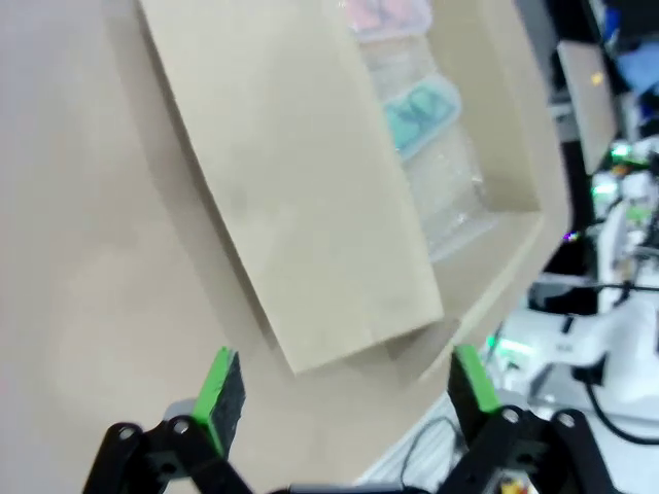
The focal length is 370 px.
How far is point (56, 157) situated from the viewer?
0.661ft

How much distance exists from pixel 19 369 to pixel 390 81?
0.434 m

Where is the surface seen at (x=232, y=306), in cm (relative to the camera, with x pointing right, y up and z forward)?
(-7.7, -4.2, 28.6)

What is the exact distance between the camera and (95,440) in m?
0.213

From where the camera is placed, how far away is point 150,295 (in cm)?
24.6

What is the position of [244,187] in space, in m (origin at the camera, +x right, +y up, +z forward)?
(-0.058, 0.044, 0.248)

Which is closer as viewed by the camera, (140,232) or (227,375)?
(227,375)

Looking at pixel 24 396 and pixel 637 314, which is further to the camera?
pixel 637 314

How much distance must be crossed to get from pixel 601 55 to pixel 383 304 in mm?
3370

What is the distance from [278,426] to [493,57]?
0.472 m

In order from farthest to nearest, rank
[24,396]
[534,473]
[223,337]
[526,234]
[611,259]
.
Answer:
[611,259], [526,234], [223,337], [24,396], [534,473]

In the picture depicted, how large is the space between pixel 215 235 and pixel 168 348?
93 millimetres

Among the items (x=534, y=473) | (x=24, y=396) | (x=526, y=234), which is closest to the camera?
(x=534, y=473)

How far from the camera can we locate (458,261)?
37.1 cm

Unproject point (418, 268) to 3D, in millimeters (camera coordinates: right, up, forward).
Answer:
(66, -11, 272)

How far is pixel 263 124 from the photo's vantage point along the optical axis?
0.781ft

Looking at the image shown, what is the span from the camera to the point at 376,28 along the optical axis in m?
0.336

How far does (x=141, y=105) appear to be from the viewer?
0.778 ft

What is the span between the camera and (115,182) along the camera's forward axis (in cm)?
22.9

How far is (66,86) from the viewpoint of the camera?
20.1 centimetres

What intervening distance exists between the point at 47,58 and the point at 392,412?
1.583 ft

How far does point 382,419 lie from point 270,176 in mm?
303

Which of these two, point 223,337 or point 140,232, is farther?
point 223,337
